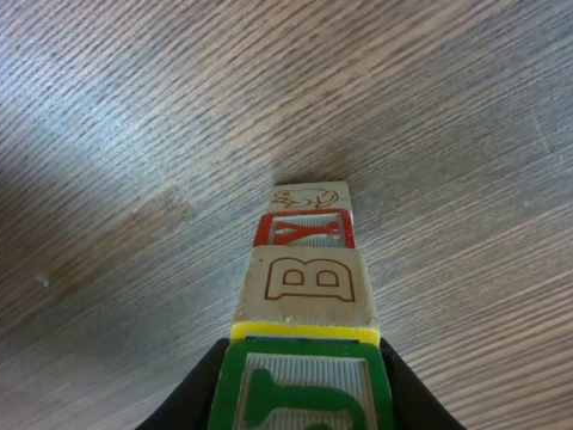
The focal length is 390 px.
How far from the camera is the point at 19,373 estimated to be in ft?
0.73

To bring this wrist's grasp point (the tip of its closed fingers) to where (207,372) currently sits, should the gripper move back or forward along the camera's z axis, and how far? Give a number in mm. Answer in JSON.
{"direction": "back", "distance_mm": 21}

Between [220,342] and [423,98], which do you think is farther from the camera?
[423,98]

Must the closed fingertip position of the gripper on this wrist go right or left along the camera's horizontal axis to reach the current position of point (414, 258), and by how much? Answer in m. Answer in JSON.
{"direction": "right", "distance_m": 0.054}

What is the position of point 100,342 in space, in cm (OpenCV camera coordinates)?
(-9.8, 6.7, 20.8)

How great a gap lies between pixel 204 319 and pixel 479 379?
15.1cm

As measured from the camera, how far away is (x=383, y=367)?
7.3cm

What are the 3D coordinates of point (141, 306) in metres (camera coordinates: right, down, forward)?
(-0.072, 0.045, 0.195)

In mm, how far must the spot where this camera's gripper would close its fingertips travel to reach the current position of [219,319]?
109

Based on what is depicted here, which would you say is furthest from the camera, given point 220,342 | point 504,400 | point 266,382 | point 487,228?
point 504,400

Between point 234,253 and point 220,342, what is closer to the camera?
point 220,342

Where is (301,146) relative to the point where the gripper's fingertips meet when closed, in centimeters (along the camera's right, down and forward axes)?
(0.2, -6.2, 5.7)

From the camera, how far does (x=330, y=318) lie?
0.247 ft

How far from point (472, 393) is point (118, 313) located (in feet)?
0.64

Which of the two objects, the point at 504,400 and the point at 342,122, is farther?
the point at 504,400

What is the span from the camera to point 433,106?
0.14m

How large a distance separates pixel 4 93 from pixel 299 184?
11.7cm

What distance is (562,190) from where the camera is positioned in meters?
0.15

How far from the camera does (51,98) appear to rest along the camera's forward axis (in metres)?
0.15

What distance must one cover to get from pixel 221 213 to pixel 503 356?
162 mm

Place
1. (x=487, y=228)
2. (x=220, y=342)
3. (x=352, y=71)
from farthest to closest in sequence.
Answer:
(x=487, y=228)
(x=352, y=71)
(x=220, y=342)

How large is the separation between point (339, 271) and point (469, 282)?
11.5 centimetres

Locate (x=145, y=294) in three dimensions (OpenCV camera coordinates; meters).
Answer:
(-0.069, 0.039, 0.191)

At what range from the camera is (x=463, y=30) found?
5.10 inches

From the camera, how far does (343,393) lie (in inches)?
2.58

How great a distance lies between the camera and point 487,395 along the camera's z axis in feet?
0.69

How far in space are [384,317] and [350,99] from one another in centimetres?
10.7
